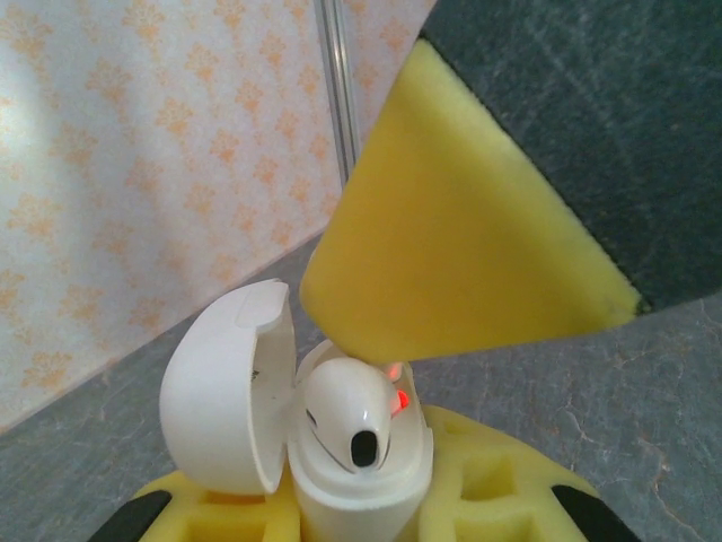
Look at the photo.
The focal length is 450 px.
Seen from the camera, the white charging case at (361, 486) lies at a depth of 0.057 m.
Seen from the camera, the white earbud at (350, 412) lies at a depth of 0.057 m.
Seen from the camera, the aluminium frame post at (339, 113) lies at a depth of 0.871 m.
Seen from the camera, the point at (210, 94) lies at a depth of 0.666 m.
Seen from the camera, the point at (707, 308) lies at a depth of 0.559 m.
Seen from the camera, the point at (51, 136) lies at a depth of 0.517 m.
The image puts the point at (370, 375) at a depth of 0.061 m.
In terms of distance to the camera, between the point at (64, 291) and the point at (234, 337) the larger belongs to the point at (64, 291).
